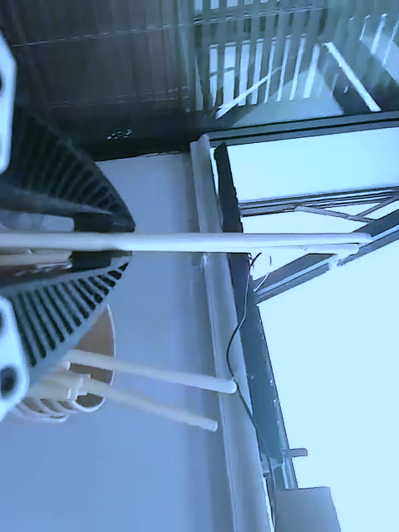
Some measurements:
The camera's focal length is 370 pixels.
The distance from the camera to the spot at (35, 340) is 83 millimetres.
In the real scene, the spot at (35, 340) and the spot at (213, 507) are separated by 325 millimetres, point to point.
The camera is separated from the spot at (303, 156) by 785 millimetres.
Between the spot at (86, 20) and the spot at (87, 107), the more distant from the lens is the spot at (87, 107).
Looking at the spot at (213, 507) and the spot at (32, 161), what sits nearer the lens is the spot at (32, 161).
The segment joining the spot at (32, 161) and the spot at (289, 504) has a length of 370 millimetres.
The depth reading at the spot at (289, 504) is 343 millimetres.
